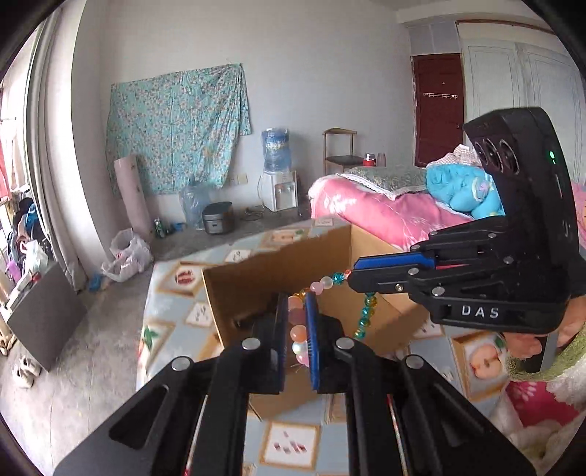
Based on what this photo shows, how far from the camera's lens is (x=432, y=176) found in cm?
90.1

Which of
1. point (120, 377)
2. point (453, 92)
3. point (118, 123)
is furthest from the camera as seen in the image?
point (453, 92)

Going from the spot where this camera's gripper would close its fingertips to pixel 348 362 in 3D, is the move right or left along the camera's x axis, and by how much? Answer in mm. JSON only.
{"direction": "right", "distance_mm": 21}

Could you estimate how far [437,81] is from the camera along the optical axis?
1.842 meters

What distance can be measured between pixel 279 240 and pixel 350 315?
0.325 m

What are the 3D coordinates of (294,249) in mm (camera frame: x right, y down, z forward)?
(1, 5, 384)

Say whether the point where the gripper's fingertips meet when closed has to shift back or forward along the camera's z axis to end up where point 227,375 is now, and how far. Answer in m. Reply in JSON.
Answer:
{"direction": "back", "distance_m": 0.069}

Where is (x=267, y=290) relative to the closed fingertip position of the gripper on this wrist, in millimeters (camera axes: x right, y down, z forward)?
(-46, 42, 260)

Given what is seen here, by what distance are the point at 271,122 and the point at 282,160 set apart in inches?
16.28

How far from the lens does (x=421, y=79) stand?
6.647ft

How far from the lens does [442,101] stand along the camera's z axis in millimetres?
1915

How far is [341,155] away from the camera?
2287 mm

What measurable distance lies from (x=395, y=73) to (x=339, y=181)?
2500 mm

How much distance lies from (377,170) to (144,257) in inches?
61.77

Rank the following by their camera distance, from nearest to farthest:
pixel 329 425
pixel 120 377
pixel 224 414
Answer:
pixel 224 414, pixel 329 425, pixel 120 377

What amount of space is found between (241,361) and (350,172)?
994 mm

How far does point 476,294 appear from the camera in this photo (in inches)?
3.30

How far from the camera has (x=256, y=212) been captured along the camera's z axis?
2.093m

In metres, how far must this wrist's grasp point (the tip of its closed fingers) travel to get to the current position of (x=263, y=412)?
0.189

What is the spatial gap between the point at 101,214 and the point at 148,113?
927 mm

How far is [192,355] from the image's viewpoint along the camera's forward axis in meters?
0.314

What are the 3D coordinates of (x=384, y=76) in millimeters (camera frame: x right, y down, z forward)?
(1111, -2079, 1999)

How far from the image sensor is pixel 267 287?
0.389 meters

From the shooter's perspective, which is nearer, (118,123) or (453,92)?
(118,123)

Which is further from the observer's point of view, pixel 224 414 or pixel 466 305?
pixel 466 305

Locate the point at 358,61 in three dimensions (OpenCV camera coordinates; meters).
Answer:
(0.725, -2.080, 1.814)

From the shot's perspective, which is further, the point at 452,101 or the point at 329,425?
the point at 452,101
